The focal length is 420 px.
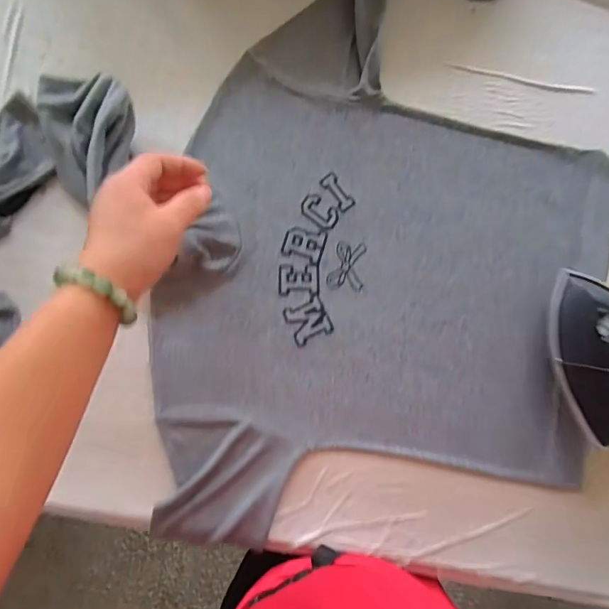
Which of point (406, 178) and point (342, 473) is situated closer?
point (342, 473)

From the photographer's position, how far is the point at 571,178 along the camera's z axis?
1.891ft

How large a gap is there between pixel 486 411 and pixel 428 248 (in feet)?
0.732

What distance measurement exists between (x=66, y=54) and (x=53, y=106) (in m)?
0.096

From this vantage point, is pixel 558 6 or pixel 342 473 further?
pixel 558 6

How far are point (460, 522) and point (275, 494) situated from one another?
0.782 feet

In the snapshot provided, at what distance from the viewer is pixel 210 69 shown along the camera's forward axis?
0.567m

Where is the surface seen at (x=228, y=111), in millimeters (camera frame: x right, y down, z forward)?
(-93, -237, 541)

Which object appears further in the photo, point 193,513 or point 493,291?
point 493,291

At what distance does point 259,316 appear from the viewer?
520 millimetres

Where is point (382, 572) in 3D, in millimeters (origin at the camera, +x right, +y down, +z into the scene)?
(88, 300, 451)

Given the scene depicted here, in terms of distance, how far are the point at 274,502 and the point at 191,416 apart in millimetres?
142

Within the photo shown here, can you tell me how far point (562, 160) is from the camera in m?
0.577

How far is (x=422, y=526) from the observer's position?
1.664 feet

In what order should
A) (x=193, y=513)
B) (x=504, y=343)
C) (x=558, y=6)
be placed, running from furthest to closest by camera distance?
(x=558, y=6), (x=504, y=343), (x=193, y=513)

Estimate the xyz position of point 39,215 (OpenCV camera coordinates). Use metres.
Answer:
(-0.317, -0.105, 0.519)

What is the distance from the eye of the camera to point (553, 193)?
56.9 cm

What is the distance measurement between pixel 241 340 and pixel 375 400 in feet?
0.594

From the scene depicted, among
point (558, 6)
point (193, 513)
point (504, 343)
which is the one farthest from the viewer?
point (558, 6)

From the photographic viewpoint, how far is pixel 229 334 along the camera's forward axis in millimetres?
515

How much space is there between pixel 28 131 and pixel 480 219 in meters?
0.568

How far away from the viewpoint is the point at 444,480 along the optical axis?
0.514 meters

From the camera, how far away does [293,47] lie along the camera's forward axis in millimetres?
562
